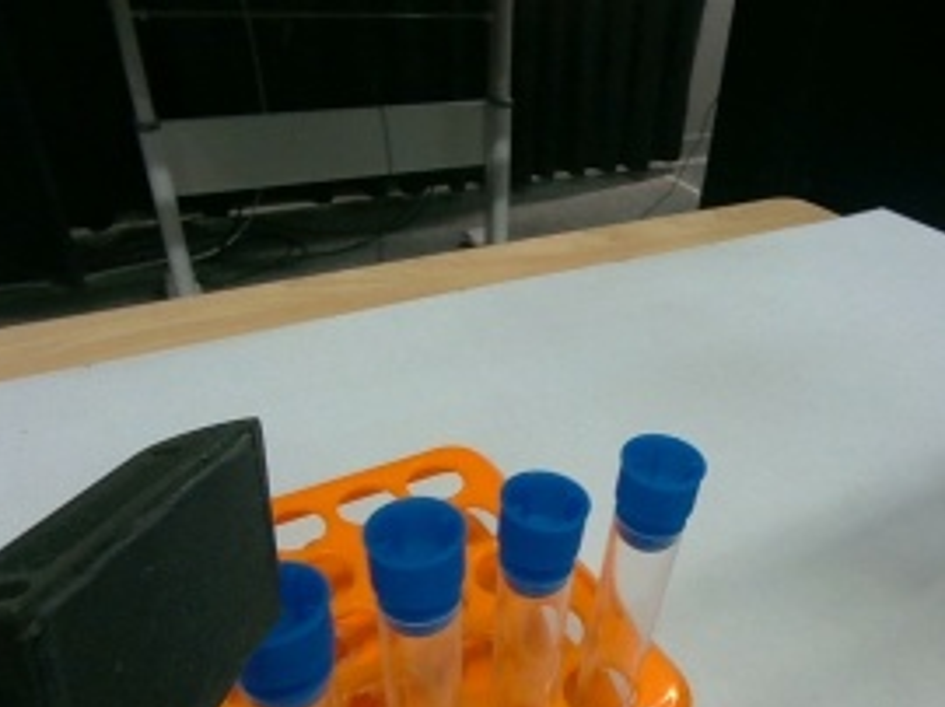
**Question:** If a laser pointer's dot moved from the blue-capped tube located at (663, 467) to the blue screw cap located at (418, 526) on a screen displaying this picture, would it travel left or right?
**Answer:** Left.

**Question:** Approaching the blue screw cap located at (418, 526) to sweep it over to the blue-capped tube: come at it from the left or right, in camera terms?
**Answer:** Left.

